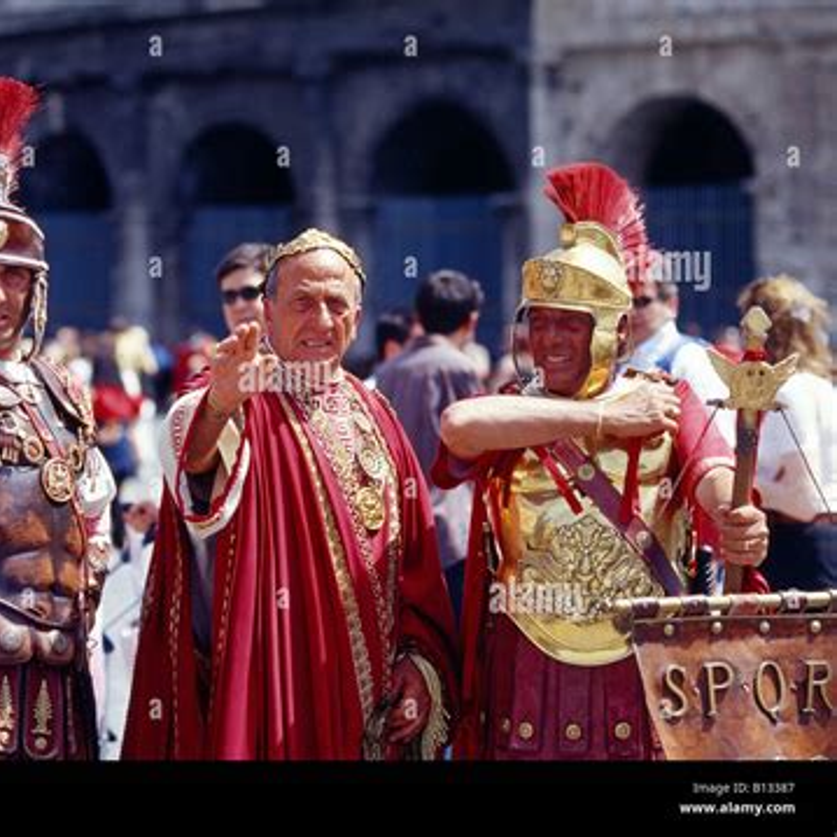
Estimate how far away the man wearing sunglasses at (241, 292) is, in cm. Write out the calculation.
Opposite edges: (246, 242), (231, 332)
Physical size ≈ 29.6 cm
Size in the image = √((246 - 231)² + (332 - 242)²) = 91 px
Focal length ≈ 2370 px
Depth = focal length × physical size / size in the image = 2370 × 29.6 / 91 = 770.9 cm
